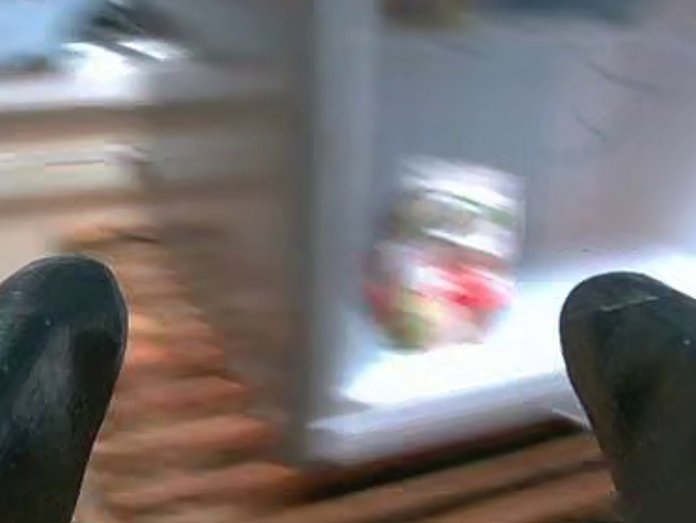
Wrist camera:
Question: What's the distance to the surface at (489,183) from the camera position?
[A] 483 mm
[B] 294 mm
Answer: [A] 483 mm

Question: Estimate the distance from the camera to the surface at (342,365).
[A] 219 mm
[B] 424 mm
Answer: [B] 424 mm

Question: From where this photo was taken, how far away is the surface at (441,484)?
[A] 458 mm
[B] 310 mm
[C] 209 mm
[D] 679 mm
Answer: [A] 458 mm

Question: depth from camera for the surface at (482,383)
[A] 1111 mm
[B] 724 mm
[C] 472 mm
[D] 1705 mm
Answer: [C] 472 mm

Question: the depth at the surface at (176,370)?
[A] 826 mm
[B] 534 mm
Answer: [B] 534 mm

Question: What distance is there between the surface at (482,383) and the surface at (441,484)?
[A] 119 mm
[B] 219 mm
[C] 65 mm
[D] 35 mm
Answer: [C] 65 mm

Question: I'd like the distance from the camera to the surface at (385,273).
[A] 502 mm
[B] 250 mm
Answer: [A] 502 mm

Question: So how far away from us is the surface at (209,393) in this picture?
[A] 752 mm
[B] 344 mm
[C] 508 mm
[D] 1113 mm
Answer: [C] 508 mm

